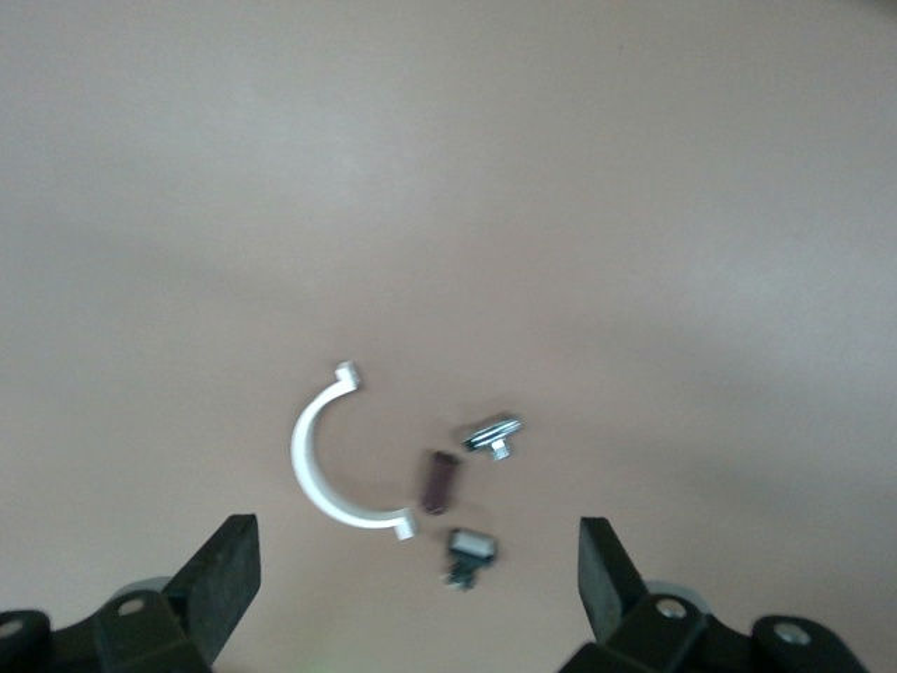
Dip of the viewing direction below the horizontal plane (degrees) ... 79°
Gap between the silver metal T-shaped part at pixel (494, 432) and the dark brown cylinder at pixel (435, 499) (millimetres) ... 18 millimeters
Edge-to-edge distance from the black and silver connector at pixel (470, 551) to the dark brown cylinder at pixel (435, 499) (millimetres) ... 31 millimeters
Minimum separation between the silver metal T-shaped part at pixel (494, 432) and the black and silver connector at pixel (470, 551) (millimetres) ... 91 millimeters
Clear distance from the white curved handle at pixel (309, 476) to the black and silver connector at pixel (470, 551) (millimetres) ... 36 millimeters
